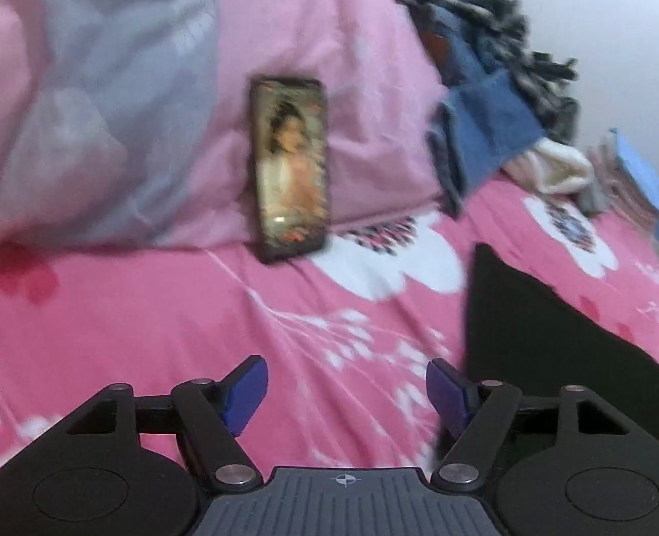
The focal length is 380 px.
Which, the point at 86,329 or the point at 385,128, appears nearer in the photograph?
the point at 86,329

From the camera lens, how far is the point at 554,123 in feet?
1.85

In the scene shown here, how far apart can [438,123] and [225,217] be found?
275 millimetres

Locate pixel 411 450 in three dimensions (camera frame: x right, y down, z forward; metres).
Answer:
(0.058, 0.130, 0.245)

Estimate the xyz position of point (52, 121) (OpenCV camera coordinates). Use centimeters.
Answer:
(-17.9, -9.4, 18.1)

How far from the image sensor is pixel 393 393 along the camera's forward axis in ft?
0.90

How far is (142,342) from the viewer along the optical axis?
0.23 meters

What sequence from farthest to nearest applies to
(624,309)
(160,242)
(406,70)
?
(624,309) → (406,70) → (160,242)

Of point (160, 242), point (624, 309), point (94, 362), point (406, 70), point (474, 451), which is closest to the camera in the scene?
point (474, 451)

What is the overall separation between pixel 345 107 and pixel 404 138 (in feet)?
0.26

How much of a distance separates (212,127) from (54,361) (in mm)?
203

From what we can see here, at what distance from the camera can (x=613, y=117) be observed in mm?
1379

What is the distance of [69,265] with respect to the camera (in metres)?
0.24

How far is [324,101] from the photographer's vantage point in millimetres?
322

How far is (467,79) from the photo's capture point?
0.47 m

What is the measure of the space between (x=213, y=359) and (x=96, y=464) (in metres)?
0.19

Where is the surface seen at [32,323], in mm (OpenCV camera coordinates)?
(-212, 37, 205)

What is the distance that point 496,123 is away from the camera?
0.52 meters

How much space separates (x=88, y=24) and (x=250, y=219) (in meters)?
0.21

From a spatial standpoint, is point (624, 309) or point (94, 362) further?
point (624, 309)

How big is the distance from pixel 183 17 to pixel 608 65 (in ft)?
6.37

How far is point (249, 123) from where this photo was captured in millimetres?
288
